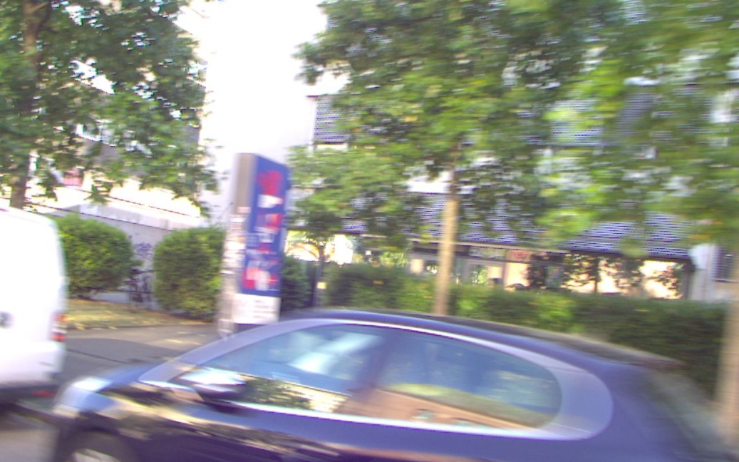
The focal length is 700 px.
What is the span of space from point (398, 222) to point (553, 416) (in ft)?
35.4

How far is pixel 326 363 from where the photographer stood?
4.70 metres

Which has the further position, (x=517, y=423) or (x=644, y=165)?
(x=644, y=165)

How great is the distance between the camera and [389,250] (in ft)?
42.9

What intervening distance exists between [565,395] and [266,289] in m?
7.75

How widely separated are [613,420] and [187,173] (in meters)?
12.3

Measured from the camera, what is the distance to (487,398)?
13.2 feet

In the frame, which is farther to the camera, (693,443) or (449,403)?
(449,403)

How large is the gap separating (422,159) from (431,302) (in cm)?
299

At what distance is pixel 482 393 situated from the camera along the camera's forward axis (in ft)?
13.3

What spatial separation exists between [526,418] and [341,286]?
34.7 feet

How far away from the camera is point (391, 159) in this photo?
37.9 feet

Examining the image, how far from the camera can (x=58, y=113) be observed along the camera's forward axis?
13109 mm

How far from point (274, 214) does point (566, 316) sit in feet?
18.3

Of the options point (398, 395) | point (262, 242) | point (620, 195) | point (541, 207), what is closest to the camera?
point (398, 395)

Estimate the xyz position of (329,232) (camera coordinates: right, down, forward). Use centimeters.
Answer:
(-73, 5, 1257)

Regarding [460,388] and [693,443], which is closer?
[693,443]

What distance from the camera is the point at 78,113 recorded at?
514 inches

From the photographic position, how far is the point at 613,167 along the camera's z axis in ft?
31.7

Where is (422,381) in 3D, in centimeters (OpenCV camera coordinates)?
(23, 65, 313)

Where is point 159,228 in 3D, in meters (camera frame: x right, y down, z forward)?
(-9.85, -0.11, 32.43)

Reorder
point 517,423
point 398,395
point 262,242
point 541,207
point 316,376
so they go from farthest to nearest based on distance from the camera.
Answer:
point 541,207 → point 262,242 → point 316,376 → point 517,423 → point 398,395

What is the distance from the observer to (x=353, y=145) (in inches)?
485
